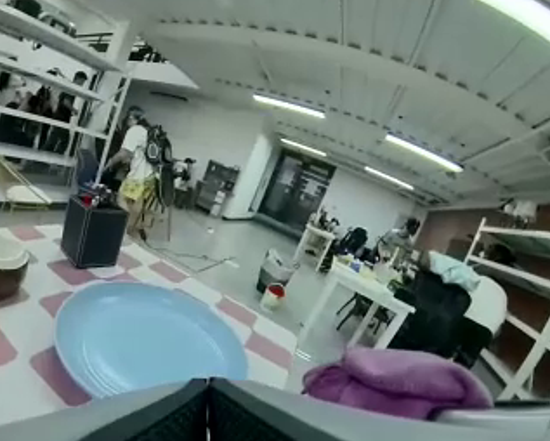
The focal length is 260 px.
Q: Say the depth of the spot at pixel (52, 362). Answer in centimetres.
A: 18.9 cm
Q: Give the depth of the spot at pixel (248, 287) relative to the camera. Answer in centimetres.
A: 282.8 cm
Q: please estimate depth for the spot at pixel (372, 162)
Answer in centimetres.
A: 538.7 cm
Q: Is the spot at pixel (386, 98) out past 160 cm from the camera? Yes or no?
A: yes
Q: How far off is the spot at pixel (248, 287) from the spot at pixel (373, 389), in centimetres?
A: 277.9 cm
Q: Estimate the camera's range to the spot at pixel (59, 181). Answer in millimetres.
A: 2722 mm
